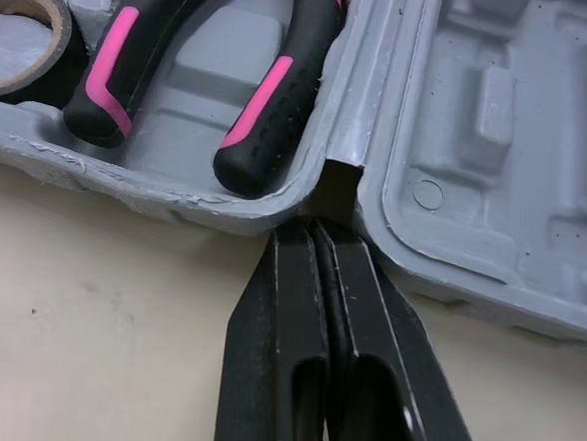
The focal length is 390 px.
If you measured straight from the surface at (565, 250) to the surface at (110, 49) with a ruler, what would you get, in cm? 11.9
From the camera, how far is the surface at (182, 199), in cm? 7.4
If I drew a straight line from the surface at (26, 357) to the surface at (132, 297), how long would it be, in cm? 2.9
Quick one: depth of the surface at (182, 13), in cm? 10.2
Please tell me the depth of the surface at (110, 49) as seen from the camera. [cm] 8.6
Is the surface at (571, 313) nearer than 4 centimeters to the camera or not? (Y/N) N
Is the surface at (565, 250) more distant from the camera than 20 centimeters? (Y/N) N
